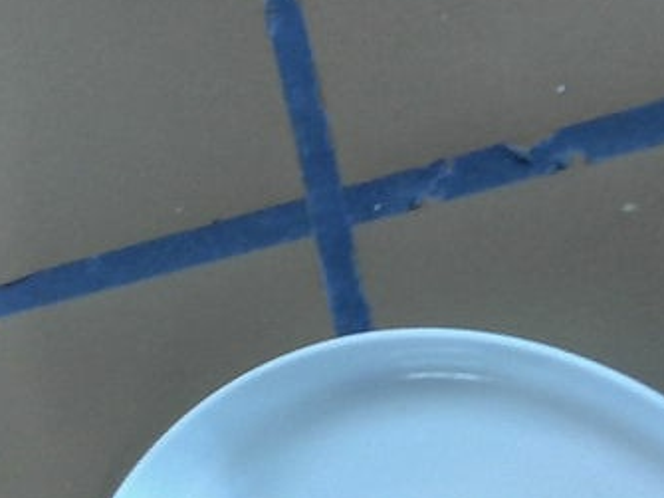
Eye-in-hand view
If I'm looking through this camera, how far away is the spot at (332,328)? 9.0 inches
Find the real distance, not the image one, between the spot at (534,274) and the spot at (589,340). 0.8 inches
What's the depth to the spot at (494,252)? 8.5 inches
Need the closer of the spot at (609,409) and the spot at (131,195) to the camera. The spot at (609,409)
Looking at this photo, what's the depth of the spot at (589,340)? 8.1 inches
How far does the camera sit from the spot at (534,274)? 8.3 inches
